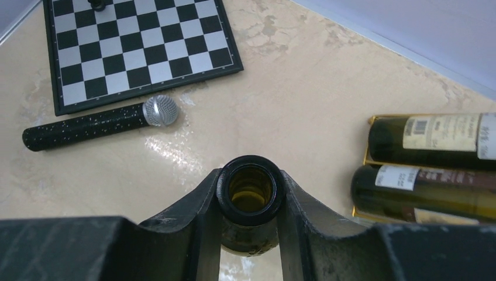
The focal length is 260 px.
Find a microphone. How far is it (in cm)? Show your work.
Pixel: (154, 112)
Edge pixels: (24, 145), (177, 106)
Apparent size = sqrt((177 - 24)**2 + (145 - 106)**2) = 158 px
Actual size ~ 23.5 cm
Depth = focal length * actual size / apparent size = 260 * 23.5 / 158 = 38.7 cm
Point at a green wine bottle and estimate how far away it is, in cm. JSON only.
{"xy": [443, 140], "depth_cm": 31.7}
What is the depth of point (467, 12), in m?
0.398
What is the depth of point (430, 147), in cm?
32.8
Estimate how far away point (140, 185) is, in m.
0.404
